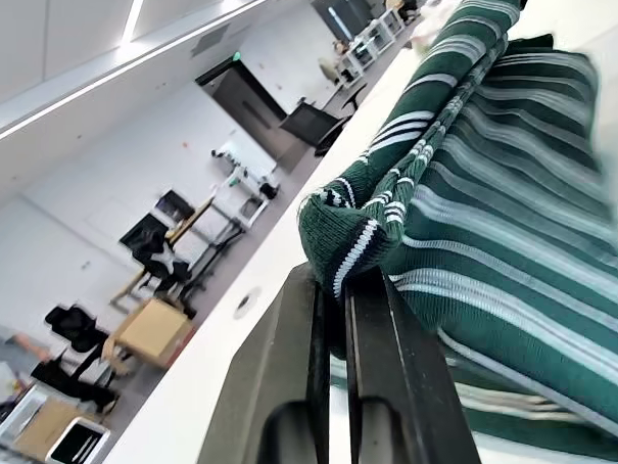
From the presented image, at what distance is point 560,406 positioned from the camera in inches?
3.91

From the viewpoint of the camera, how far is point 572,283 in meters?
0.126

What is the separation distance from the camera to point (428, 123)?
113mm

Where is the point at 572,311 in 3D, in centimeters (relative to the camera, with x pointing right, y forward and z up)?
(10.0, 11.3, -3.0)

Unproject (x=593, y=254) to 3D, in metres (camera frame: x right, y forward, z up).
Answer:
(0.139, 0.146, -0.011)

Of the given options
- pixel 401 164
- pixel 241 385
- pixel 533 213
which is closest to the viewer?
pixel 241 385

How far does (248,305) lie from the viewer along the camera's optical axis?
51.4 cm

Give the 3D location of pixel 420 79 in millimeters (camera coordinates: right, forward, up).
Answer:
(45, 129, 62)

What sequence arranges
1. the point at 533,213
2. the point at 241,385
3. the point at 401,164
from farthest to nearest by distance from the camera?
the point at 533,213 > the point at 401,164 > the point at 241,385

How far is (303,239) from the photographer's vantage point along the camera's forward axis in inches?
2.82

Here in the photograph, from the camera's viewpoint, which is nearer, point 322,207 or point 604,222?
point 322,207

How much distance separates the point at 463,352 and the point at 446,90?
0.325 feet

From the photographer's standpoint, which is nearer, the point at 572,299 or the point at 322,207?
the point at 322,207

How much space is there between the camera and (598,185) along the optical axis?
17.4cm

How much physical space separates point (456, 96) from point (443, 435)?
0.127 meters

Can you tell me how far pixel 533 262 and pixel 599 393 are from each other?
53 mm

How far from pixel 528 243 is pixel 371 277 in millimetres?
107

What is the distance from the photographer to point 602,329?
0.355 ft

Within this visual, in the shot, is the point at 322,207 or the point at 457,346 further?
the point at 457,346

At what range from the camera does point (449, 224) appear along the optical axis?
0.126 meters

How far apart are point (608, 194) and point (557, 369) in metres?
0.142

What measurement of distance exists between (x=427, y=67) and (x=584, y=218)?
118 millimetres

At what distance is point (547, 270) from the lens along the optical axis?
12.8cm
